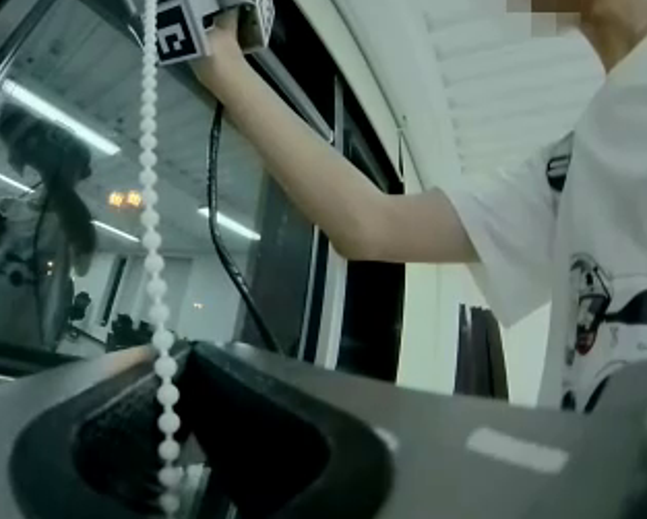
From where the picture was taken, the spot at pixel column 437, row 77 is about 1.73 m away.
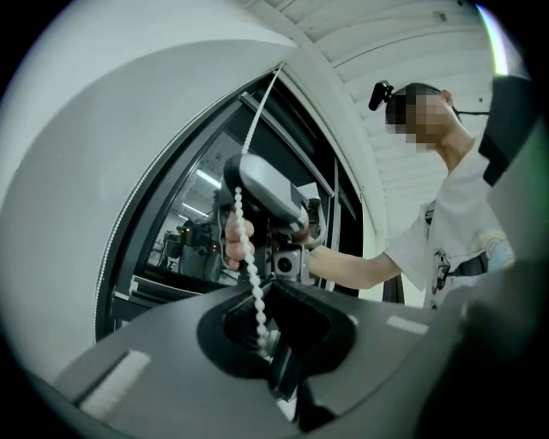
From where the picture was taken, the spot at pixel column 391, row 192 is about 1.70 m away.
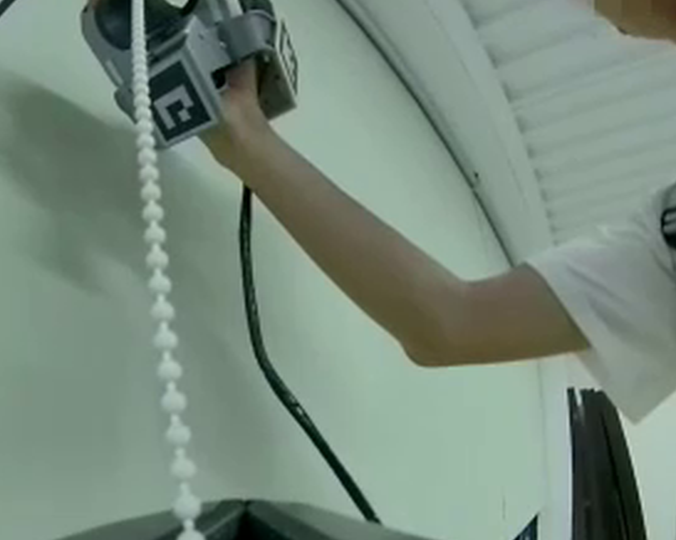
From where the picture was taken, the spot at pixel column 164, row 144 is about 0.25 m away.
